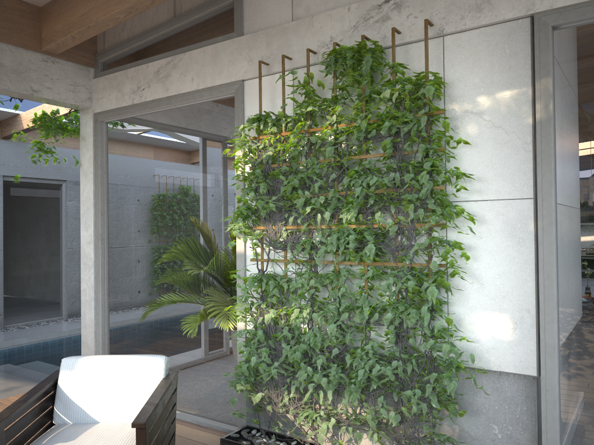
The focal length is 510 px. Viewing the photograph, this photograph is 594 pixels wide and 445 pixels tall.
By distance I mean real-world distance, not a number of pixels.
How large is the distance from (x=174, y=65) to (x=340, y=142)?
1.79 meters

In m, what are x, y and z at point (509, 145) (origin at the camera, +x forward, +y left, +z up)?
(2.79, -1.15, 0.42)

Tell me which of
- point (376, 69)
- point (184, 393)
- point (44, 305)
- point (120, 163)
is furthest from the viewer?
point (44, 305)

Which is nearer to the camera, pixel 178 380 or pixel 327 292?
pixel 327 292

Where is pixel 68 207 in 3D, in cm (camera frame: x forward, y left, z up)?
(923, 411, 27)

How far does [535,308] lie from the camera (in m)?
2.71

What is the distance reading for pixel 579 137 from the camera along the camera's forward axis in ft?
8.59

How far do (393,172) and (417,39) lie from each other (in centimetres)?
81

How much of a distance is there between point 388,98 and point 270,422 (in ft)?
8.04

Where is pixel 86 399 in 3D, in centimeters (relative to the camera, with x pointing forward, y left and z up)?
(307, 126, -106)

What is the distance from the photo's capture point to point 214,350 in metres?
4.03

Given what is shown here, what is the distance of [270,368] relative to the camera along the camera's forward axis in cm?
337

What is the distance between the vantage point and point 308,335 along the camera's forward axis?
10.6 feet

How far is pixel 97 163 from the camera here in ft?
15.8

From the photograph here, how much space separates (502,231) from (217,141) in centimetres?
223

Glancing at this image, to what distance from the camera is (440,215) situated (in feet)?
9.25

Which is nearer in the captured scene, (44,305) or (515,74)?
(515,74)

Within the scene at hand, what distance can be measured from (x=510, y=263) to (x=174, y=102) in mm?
2872

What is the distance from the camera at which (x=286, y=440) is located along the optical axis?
356 cm

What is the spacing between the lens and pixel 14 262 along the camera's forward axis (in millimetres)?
8509

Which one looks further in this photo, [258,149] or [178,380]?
[178,380]

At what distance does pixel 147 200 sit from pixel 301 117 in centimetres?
172

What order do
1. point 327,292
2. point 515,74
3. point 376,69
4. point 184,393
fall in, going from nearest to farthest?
point 515,74
point 376,69
point 327,292
point 184,393
